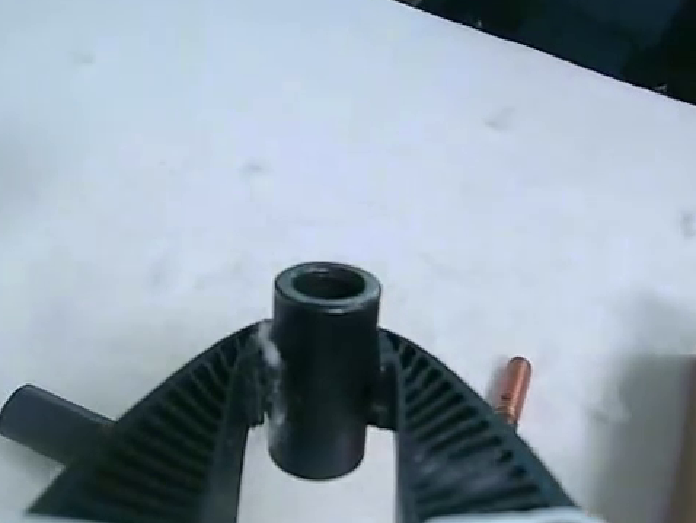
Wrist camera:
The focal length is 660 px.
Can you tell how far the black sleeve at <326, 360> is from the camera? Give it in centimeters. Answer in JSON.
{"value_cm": 11.2}
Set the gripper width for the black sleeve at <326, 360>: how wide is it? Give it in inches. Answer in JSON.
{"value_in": 0.8}
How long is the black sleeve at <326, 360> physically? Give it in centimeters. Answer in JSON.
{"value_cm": 4.0}
